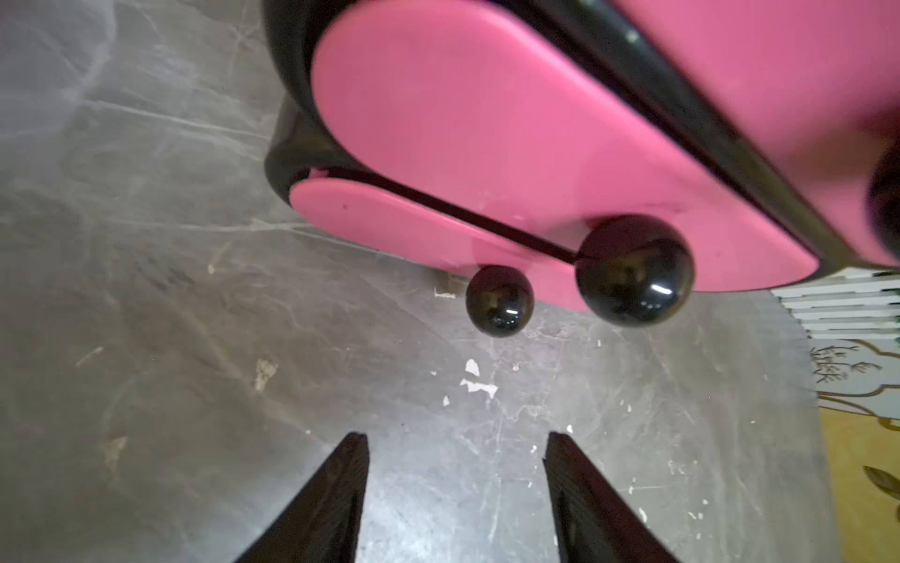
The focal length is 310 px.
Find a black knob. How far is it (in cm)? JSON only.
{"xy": [633, 262], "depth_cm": 7.7}
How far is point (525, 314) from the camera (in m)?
0.13
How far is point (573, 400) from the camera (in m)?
0.20
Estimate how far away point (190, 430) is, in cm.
10.8
